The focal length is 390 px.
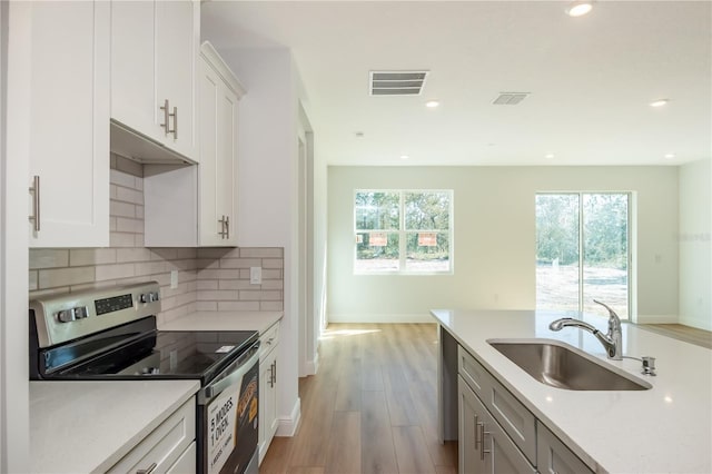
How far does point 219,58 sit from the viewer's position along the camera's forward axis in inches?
86.6

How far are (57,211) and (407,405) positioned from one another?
2911mm

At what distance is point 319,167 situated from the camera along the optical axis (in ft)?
15.6

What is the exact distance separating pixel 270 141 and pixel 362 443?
2.14m

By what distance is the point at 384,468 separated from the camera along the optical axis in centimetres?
233

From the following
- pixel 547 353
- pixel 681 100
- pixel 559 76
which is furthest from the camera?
pixel 681 100

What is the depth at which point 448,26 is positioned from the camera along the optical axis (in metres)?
2.41

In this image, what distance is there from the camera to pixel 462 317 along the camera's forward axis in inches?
95.7

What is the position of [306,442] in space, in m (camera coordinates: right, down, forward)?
(-0.33, 1.38, 2.64)

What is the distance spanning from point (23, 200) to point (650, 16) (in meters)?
3.05

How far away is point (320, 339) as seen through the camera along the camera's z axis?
18.0 feet

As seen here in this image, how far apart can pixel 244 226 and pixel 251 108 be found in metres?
0.82

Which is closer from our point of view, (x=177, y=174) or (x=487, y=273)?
(x=177, y=174)

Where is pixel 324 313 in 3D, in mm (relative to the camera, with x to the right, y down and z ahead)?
(-494, 1187, 6105)

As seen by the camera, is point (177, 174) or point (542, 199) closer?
point (177, 174)

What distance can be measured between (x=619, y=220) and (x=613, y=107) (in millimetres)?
3813

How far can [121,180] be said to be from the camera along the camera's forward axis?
1910 mm

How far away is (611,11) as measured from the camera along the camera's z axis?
224 centimetres

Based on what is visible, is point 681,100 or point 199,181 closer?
point 199,181

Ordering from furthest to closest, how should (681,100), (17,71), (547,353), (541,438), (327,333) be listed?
(327,333)
(681,100)
(547,353)
(541,438)
(17,71)

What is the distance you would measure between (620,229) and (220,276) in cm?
696

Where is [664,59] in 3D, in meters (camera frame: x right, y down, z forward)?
(2.24, -1.29, 2.85)

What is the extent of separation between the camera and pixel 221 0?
2189 mm
